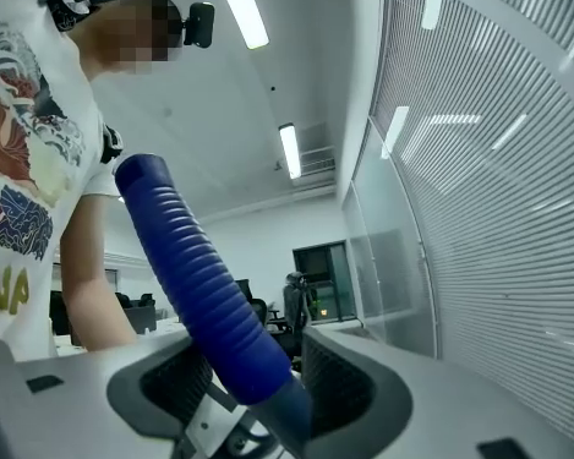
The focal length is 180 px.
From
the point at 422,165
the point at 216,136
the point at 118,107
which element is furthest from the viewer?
the point at 216,136

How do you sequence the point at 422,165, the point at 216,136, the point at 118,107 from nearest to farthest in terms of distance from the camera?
the point at 422,165 < the point at 118,107 < the point at 216,136

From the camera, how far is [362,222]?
2807 millimetres

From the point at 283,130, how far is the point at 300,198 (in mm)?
2175

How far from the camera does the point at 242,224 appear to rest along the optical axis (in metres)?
4.570

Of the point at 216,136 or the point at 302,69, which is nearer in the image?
the point at 302,69

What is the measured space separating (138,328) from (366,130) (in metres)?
3.089

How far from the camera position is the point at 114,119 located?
6.060ft

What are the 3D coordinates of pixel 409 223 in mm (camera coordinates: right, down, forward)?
(1029, -57, 1447)

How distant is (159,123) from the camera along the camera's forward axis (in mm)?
2300

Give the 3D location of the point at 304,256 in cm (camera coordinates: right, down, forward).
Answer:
(42.1, 64.7, 444.5)

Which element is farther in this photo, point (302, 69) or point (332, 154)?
point (332, 154)

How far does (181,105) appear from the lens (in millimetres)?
2209

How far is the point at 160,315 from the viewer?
14.142ft

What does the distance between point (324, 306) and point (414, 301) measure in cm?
297.7

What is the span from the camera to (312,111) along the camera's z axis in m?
3.035

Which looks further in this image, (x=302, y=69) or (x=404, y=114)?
(x=302, y=69)

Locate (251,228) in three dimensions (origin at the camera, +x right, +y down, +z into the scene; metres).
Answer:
(-0.879, -0.034, 4.527)

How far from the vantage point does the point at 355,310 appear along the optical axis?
4.075m

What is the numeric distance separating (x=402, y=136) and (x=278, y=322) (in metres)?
2.848

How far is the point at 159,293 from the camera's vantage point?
4.619 metres

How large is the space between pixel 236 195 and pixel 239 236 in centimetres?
109.1

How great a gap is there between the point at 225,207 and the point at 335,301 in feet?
11.824
